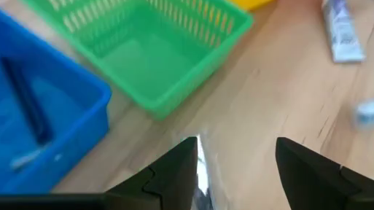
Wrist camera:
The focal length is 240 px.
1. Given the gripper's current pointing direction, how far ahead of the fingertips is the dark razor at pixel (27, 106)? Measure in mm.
~83 millimetres
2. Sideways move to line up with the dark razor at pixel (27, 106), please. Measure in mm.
left: 165 millimetres
